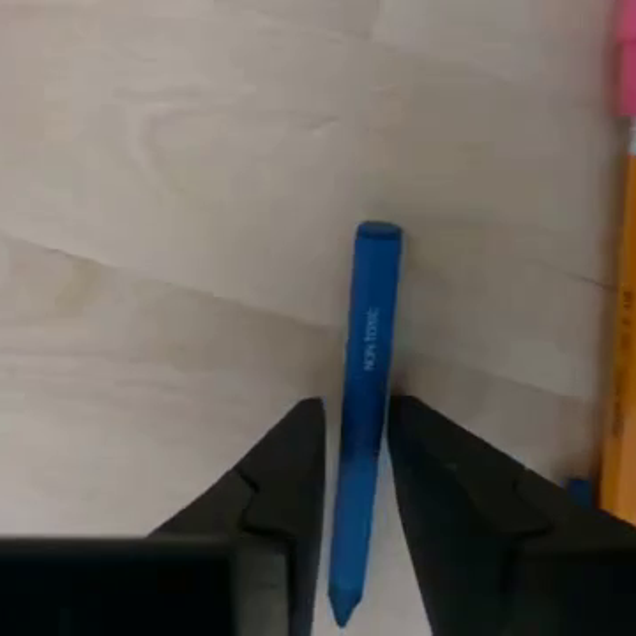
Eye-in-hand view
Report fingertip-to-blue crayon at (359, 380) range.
0.6 in.
